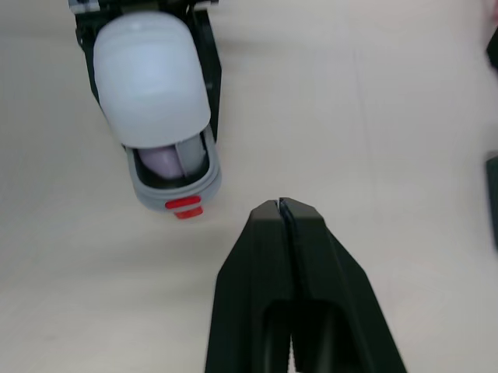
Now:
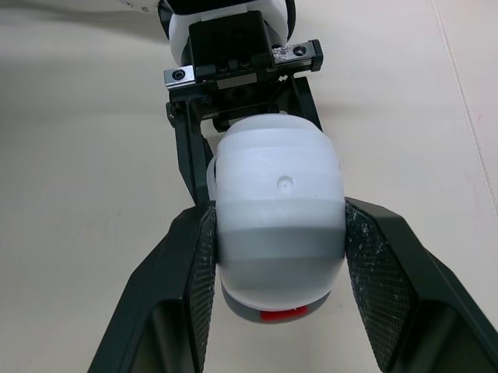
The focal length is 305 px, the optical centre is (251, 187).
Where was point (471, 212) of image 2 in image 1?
[350, 142]
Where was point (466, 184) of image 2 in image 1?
[348, 119]
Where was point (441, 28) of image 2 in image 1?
out of view
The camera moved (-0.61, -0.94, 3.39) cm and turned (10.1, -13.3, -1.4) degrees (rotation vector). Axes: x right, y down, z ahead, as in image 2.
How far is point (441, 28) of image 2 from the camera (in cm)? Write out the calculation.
Same point in image 1: out of view, so can't triangulate
Depth by eye ≈ 27.6 cm
